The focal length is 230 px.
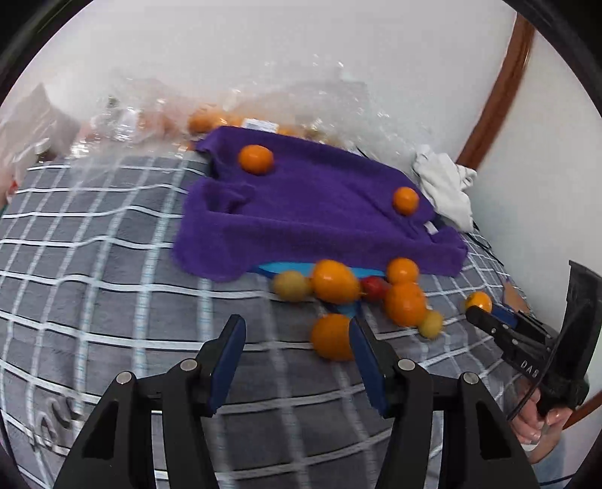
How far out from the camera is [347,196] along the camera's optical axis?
11.84 inches

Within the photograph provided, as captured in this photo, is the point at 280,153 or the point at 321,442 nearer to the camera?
the point at 321,442

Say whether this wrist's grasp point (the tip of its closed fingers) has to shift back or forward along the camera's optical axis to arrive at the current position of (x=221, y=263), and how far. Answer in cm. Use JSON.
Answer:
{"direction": "forward", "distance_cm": 2.5}

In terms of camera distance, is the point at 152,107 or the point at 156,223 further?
the point at 152,107

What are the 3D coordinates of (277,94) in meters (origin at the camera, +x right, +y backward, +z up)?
(-0.035, -0.344, 0.304)

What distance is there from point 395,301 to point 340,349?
7.3cm

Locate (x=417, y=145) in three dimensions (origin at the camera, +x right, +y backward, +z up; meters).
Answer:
(0.339, -0.528, 0.324)

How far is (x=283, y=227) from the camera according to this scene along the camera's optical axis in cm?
16.4

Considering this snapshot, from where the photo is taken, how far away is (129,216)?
161 mm

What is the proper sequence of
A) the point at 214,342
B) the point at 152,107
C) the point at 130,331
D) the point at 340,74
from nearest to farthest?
the point at 214,342, the point at 130,331, the point at 152,107, the point at 340,74

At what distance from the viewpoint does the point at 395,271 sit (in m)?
0.203

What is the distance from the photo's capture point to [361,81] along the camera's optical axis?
379mm

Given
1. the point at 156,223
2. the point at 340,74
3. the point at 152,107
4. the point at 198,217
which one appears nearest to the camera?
the point at 198,217

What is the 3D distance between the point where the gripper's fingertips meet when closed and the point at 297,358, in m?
0.027

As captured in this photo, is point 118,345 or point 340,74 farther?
point 340,74

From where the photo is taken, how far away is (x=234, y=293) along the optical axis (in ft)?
0.510

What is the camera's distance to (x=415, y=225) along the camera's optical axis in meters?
0.311

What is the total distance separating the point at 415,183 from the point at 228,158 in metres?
0.413

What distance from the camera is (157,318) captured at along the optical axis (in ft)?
0.399

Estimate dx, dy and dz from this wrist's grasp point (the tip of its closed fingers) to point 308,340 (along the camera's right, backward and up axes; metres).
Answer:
(0.008, -0.018, -0.019)

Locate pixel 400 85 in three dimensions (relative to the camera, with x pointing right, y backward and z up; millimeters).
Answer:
(246, -390, 415)

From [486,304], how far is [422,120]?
530 millimetres

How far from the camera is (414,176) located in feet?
1.547

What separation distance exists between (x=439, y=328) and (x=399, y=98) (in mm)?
529

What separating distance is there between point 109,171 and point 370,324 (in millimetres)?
314

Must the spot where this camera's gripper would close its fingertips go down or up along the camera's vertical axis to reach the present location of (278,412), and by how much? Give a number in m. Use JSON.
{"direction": "down", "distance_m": 0.050}

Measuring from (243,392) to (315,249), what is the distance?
11.8 centimetres
